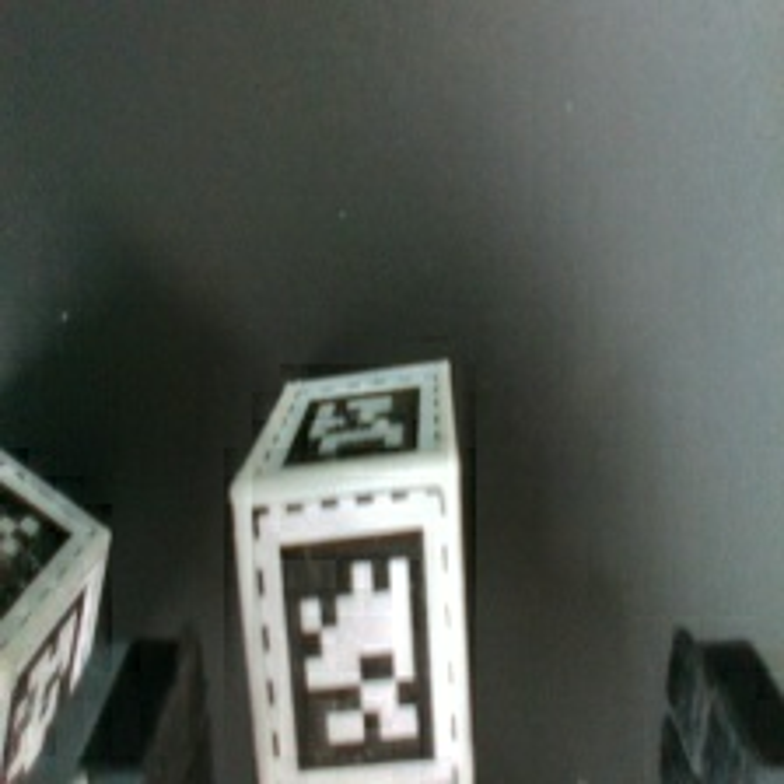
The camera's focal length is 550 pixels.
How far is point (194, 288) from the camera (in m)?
0.101
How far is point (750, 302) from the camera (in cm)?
9.6
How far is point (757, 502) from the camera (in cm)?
10.1
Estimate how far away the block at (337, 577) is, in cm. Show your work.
Real size ≈ 3.1 cm
Edges: (239, 582), (463, 571)
Size in the image = √((463 - 239)² + (582 - 571)²) = 224 px
Depth = focal length × real size / size in the image = 550 × 3.1 / 224 = 7.6 cm
